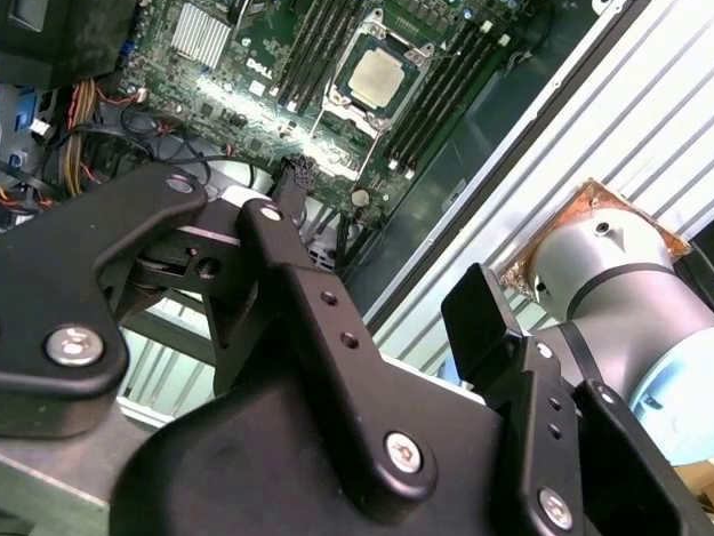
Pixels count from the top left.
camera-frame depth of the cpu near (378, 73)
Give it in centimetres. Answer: 42.1 centimetres, roughly.
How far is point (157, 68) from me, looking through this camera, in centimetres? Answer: The depth is 43.2 centimetres.
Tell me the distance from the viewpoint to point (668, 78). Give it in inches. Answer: Approximately 17.4 inches.
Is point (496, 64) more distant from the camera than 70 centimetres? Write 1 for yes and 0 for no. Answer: 0
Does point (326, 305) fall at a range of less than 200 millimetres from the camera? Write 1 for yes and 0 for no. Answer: 1
